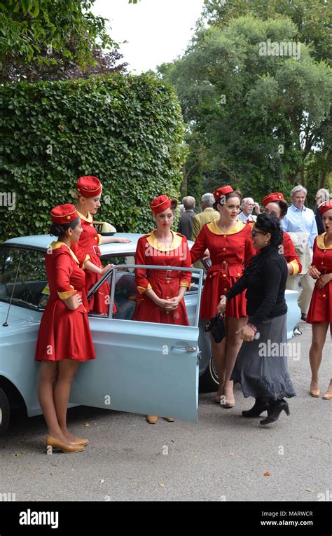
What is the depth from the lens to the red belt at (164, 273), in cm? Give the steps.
Edge pixels: (146, 272), (183, 273)
Physical span parallel to the image plane ≈ 33.2 cm
Apparent span = sqrt((183 - 146)^2 + (273 - 272)^2) = 37 px
Focal length ≈ 620 px
Distance = focal length * physical span / apparent span = 620 * 33.2 / 37 = 556.3 cm
